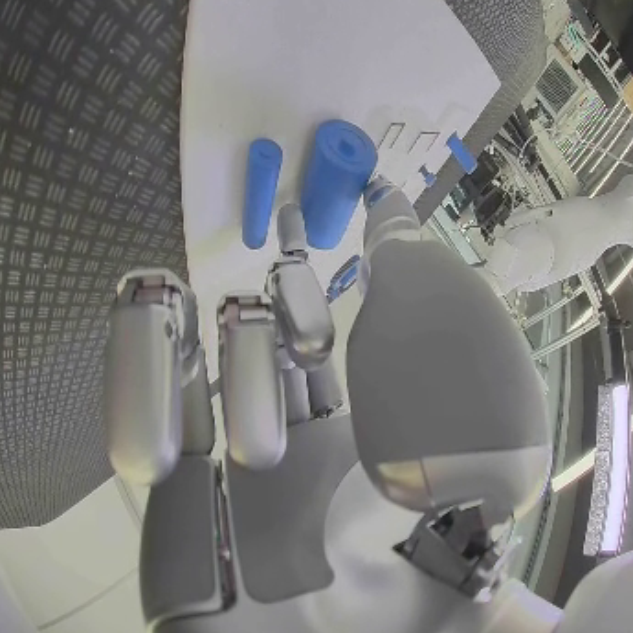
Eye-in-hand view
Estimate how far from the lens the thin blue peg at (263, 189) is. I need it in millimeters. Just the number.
98

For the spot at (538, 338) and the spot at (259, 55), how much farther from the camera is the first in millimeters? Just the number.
1694

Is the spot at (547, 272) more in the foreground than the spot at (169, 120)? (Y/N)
N

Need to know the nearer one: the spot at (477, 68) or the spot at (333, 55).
spot at (333, 55)

